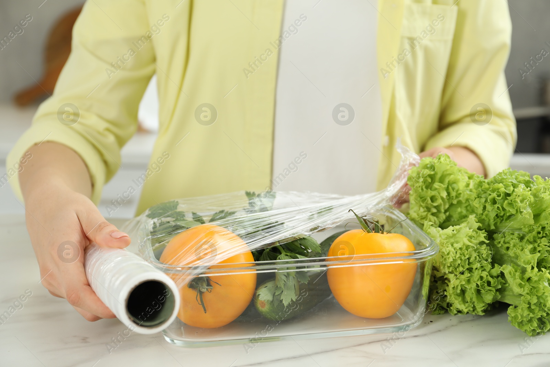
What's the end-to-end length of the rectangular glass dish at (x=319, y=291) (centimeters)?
22.5 centimeters

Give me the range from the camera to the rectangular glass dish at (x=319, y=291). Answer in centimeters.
53.9 centimeters

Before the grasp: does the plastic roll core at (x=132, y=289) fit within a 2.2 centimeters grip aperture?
No

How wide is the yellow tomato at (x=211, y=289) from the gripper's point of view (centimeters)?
8.1 centimeters

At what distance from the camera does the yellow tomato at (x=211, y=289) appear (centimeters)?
51.5 centimeters

